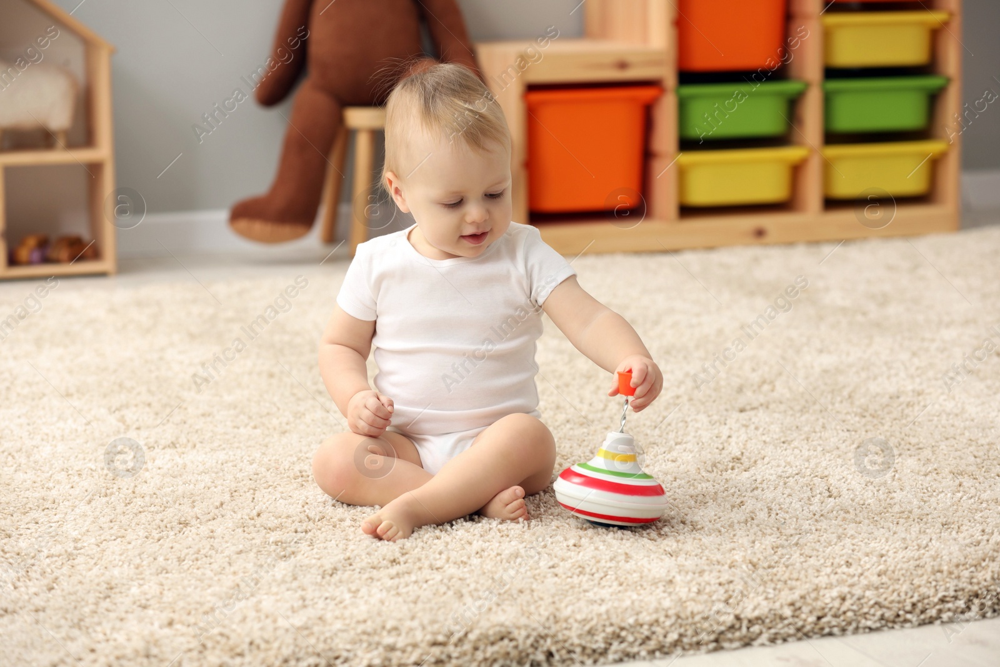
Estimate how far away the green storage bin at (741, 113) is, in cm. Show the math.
Endpoints: (677, 93), (806, 88)
Physical span ≈ 27.1 cm
Span in pixels = √((806 - 677)² + (93 - 88)²) = 129 px
Focal length ≈ 2950 px
Depth = focal length × physical span / span in pixels = 2950 × 27.1 / 129 = 619.7 cm
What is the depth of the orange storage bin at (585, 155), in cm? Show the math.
Endpoints: (525, 95), (660, 95)
Physical span ≈ 28.3 cm
Span in pixels = 660 - 525 = 135 px
Depth = focal length × physical span / span in pixels = 2950 × 28.3 / 135 = 618.4 cm
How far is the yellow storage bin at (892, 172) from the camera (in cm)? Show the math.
Endpoints: (822, 153), (947, 147)
Physical span ≈ 26.8 cm
Span in pixels = √((947 - 822)² + (153 - 147)²) = 125 px
Depth = focal length × physical span / span in pixels = 2950 × 26.8 / 125 = 632.5 cm
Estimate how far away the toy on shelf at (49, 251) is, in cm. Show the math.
Endpoints: (12, 250), (96, 246)
Physical span ≈ 17.5 cm
Span in pixels = √((96 - 12)² + (250 - 246)²) = 84 px
Depth = focal length × physical span / span in pixels = 2950 × 17.5 / 84 = 614.6 cm
